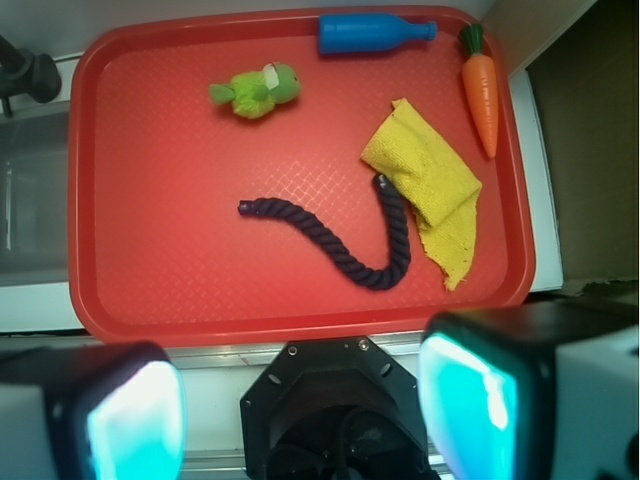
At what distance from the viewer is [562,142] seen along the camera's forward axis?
0.286m

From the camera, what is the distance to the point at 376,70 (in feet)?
0.984

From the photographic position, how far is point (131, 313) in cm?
27.6

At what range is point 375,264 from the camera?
0.281m

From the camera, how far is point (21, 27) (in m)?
0.267

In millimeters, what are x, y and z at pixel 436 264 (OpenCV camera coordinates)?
(114, 17, 282)

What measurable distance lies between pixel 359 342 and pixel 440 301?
0.263ft

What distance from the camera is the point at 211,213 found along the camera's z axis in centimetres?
28.5

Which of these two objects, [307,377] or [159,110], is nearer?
[307,377]

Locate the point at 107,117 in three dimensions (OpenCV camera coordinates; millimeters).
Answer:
(-181, -118, 293)

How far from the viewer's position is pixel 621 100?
22.1 centimetres

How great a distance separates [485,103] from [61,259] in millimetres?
402

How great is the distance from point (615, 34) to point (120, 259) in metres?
0.440

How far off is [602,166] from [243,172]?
30.1 cm

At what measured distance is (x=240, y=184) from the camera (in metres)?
0.288

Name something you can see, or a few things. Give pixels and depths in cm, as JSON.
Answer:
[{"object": "bottle", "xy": [373, 32], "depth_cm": 28.1}]
